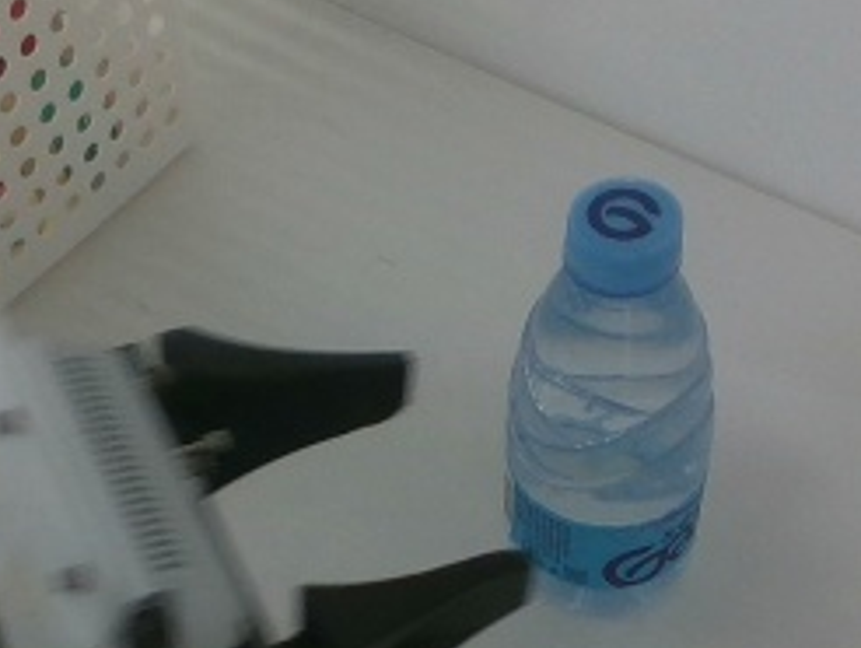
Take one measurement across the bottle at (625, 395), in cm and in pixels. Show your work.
Real size: about 6.1 cm
Endpoints: (512, 395), (712, 395)
Apparent size = 712 - 512 = 200 px
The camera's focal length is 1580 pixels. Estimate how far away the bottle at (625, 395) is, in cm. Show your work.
Depth = focal length * real size / apparent size = 1580 * 6.1 / 200 = 48.2 cm
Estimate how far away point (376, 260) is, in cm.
65.3
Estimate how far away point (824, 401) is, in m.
0.596
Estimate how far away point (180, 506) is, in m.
0.345
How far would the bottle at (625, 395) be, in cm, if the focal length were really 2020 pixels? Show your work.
Depth = focal length * real size / apparent size = 2020 * 6.1 / 200 = 61.6 cm
